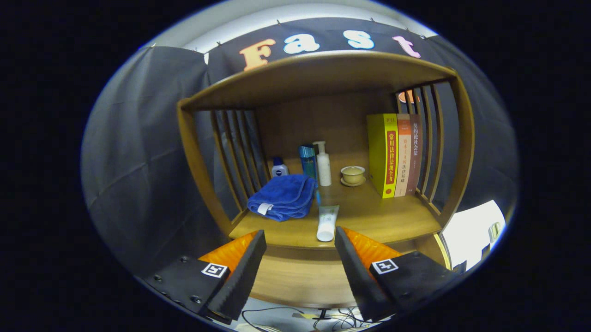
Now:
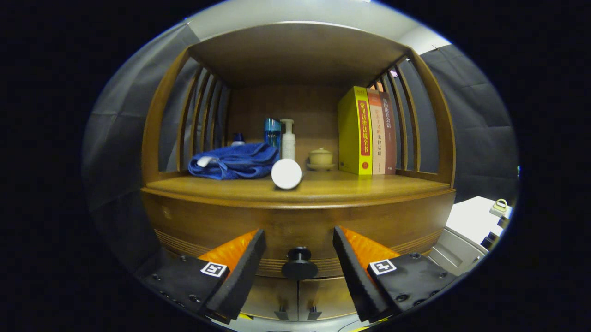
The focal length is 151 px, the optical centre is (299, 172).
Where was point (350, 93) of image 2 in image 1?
[379, 119]
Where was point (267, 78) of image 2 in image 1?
[288, 97]
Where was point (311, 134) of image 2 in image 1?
[343, 149]
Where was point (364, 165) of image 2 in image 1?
[388, 191]
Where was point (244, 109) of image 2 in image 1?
[274, 129]
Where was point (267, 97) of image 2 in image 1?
[294, 115]
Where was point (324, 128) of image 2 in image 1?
[355, 143]
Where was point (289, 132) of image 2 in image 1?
[322, 153]
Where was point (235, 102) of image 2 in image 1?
[263, 122]
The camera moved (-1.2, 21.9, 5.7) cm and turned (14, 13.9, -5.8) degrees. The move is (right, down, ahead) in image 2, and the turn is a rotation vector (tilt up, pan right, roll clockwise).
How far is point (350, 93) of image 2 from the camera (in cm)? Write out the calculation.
In image 1: (379, 119)
Lens distortion: too large to triangulate
Depth ≈ 38.9 cm
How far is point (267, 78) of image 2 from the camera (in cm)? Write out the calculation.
In image 1: (288, 97)
Lens distortion: too large to triangulate
Depth ≈ 46.3 cm
